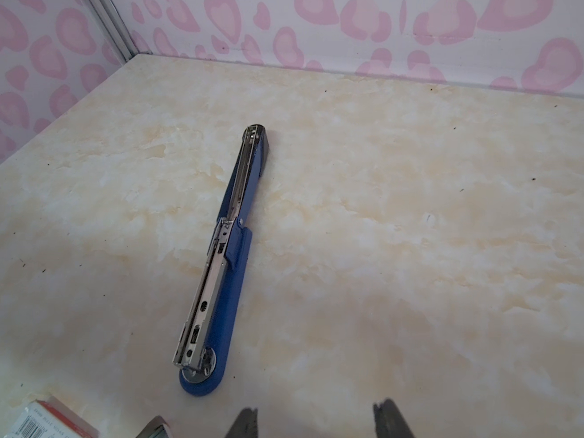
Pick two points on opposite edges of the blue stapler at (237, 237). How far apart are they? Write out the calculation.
Actual size ~ 27.2 cm
Opposite edges: (190, 393), (267, 142)
Size in the image = sqrt((267 - 190)**2 + (393 - 142)**2) = 263 px
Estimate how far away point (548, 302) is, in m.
0.234
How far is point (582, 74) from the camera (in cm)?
35.7
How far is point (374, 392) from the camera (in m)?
0.221
